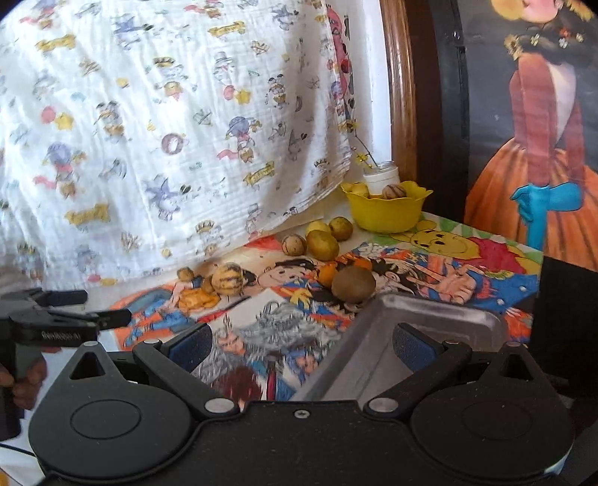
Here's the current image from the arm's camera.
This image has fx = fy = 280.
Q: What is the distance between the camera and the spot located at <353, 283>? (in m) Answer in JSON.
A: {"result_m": 0.389}
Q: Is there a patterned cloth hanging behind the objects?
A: Yes, there is.
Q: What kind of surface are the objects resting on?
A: They are on a surface covered with colourful cartoon pictures.
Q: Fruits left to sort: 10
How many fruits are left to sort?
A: 10 fruits
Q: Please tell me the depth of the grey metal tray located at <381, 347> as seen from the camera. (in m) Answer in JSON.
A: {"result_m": 0.310}
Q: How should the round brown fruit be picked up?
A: Gently, without squeezing it hard.
